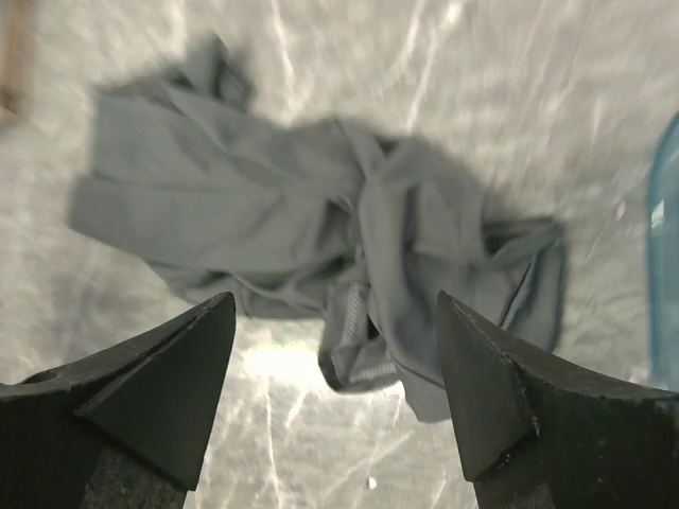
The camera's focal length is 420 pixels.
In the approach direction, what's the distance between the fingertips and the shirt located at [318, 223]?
4.8 in
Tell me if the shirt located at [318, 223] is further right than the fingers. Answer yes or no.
no
